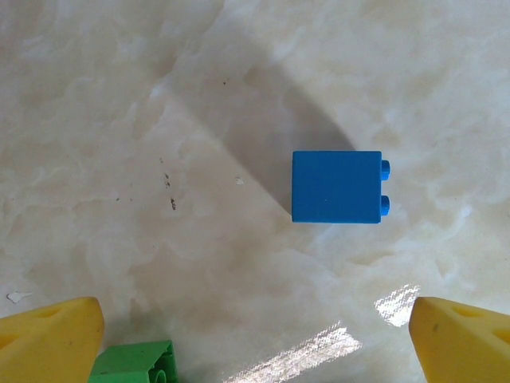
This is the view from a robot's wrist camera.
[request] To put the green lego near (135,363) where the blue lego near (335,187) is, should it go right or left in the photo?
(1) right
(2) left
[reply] 1
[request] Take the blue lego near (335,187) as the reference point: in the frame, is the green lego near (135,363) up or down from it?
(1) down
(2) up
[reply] 1
